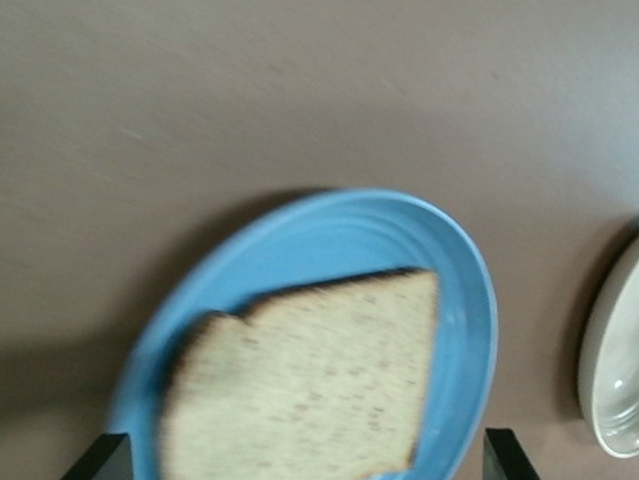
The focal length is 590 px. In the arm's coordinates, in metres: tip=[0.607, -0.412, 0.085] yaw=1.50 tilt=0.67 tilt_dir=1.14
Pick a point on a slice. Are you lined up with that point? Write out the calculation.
Slice: at (294, 401)
Where the gripper would land if lowered straight down: (196, 334)
Offset right in the image ~ 0.038 m
Offset up in the image ~ -0.043 m
Image right, in the arm's axes = (cos(yaw), sin(yaw)) = (cos(1.50), sin(1.50)) = (0.071, 0.997)
Image up, in the arm's axes = (-sin(yaw), cos(yaw)) = (-0.997, 0.071)
Move = offset right * image right + offset up * image up = 0.038 * (0.071, 0.997) + (-0.043) * (-0.997, 0.071) = (0.046, 0.035) m
Target = tip + move = (0.607, -0.412) + (0.046, 0.035) = (0.653, -0.377) m
Distance to move = sqrt(0.046**2 + 0.035**2) = 0.058 m
Lined up (within 0.02 m)? 0.058 >= 0.02, so no
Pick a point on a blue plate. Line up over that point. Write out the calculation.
Blue plate: at (363, 230)
Where the gripper would land if lowered straight down: (196, 334)
Offset right in the image ~ 0.083 m
Offset up in the image ~ 0.023 m
Image right, in the arm's axes = (cos(yaw), sin(yaw)) = (cos(1.50), sin(1.50)) = (0.071, 0.997)
Image up, in the arm's axes = (-sin(yaw), cos(yaw)) = (-0.997, 0.071)
Move = offset right * image right + offset up * image up = 0.083 * (0.071, 0.997) + 0.023 * (-0.997, 0.071) = (-0.017, 0.084) m
Target = tip + move = (0.607, -0.412) + (-0.017, 0.084) = (0.590, -0.328) m
Distance to move = sqrt((-0.017)**2 + 0.084**2) = 0.086 m
Already lined up (within 0.02 m)? 0.086 >= 0.02, so no
